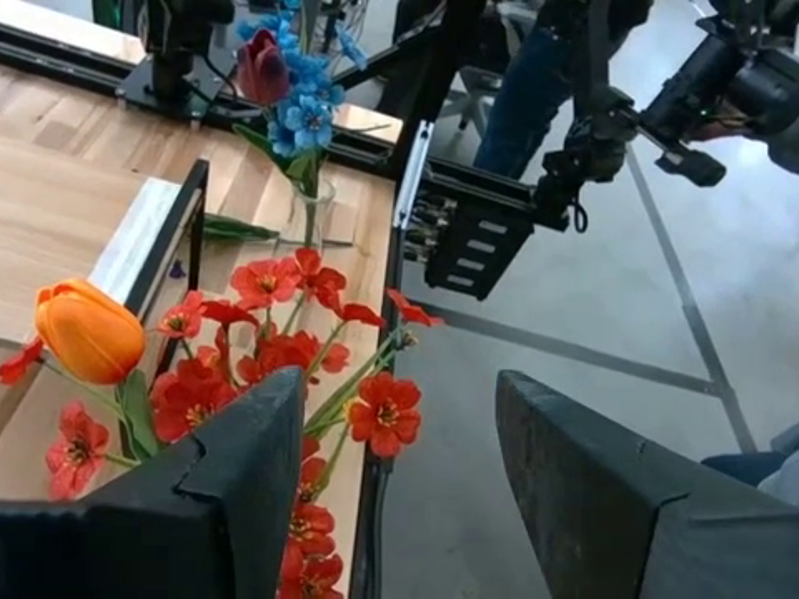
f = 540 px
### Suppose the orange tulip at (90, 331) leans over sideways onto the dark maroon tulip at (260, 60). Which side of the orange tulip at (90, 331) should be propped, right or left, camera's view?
right

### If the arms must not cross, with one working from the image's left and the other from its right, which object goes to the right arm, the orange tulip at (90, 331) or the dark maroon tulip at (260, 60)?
the dark maroon tulip

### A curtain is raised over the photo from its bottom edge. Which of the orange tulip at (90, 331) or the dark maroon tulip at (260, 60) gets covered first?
the orange tulip

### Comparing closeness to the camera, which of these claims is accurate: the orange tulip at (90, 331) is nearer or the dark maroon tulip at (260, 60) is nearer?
the orange tulip is nearer

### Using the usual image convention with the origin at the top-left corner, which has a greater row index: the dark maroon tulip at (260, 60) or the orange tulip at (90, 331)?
the orange tulip

